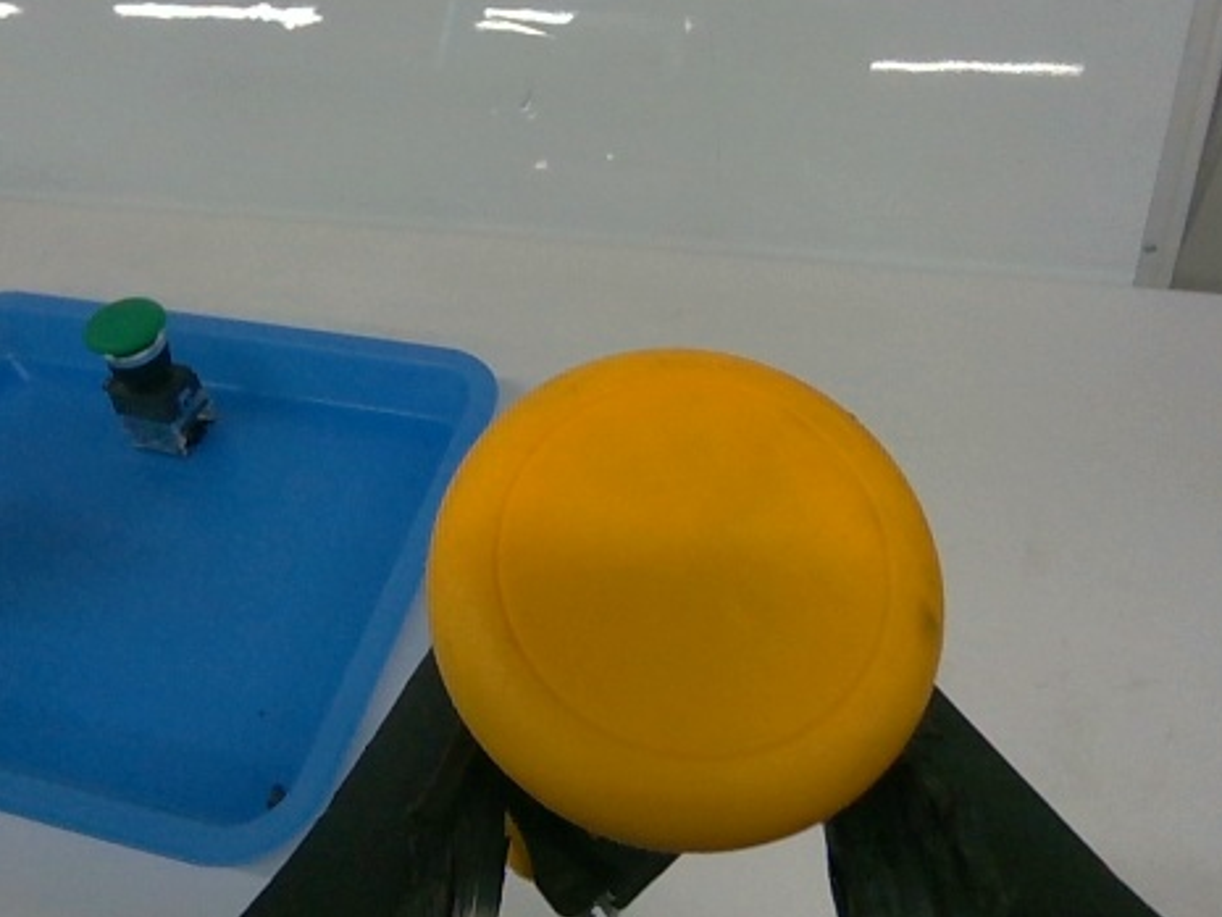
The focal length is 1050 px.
Which is closer to where the photo was taken from, the green button or the yellow cap? Reply in plain English.
Answer:
It looks like the yellow cap is nearer.
Is the yellow cap small enough across to fit a 0.59 inches opening? Return a boolean.
Answer:
False
Now find how far the green button at 119,329 is from the yellow cap at 687,574. In inches, please. Reply in plain English.
Answer:
Roughly 18.0 inches in a straight line.
